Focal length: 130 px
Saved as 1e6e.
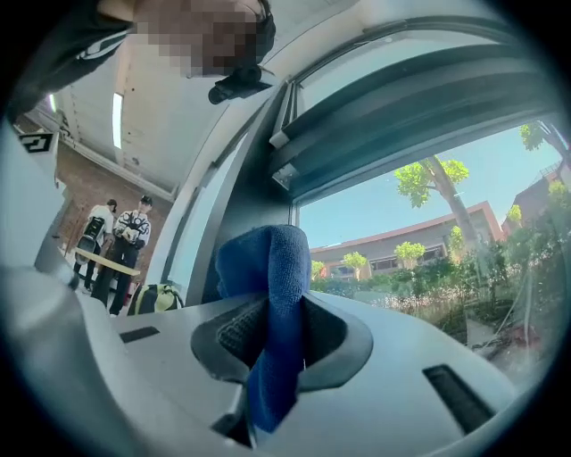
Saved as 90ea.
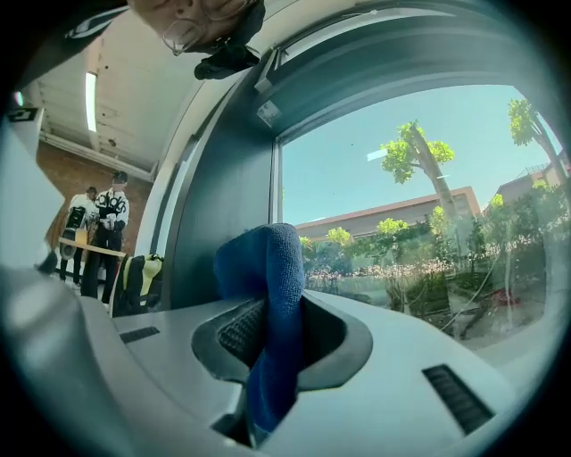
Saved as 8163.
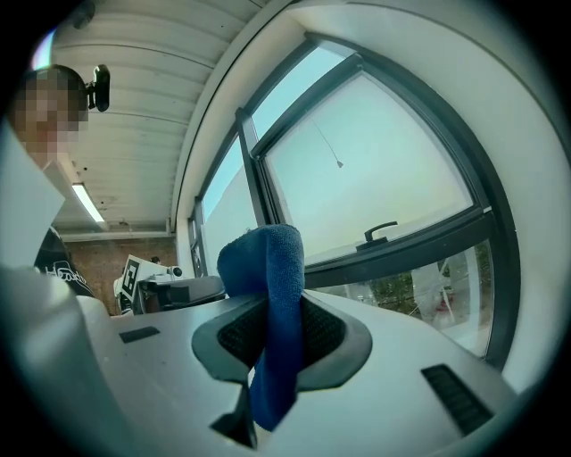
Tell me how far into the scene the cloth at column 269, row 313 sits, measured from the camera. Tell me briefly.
The cloth at column 269, row 313 sits about 8.9 cm away.

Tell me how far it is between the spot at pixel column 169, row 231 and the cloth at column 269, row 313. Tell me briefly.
That's roughly 434.0 cm.

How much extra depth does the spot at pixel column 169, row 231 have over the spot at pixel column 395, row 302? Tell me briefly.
Just about 259.1 cm.

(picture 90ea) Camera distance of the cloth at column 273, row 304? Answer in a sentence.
The camera is 8.5 cm from the cloth at column 273, row 304.

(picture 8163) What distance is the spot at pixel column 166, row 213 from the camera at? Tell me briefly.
Maybe 264.6 cm.

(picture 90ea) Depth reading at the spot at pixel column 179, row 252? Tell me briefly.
I'd estimate 9.4 cm.

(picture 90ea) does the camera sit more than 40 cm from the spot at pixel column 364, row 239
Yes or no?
No.

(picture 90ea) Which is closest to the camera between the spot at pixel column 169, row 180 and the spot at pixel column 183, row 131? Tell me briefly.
It's the spot at pixel column 183, row 131.

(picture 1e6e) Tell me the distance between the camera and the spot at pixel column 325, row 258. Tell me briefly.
Somewhere near 20.9 cm.

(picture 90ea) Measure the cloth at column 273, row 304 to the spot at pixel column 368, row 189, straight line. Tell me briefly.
Around 18.3 cm.

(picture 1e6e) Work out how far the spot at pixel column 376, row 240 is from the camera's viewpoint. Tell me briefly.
17.0 cm, roughly.

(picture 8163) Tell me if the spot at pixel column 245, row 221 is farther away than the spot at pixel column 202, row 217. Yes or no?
No.

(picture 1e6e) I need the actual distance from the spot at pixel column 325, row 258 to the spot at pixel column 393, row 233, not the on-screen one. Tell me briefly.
They're about 10.8 cm apart.

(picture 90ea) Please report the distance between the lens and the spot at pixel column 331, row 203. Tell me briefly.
Approximately 19.3 cm.

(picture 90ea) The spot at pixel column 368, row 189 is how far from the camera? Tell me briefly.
Its depth is about 16.9 cm.

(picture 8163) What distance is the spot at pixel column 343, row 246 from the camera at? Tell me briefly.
Approximately 52.6 cm.

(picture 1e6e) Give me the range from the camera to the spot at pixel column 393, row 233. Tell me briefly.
It's about 15.8 cm away.

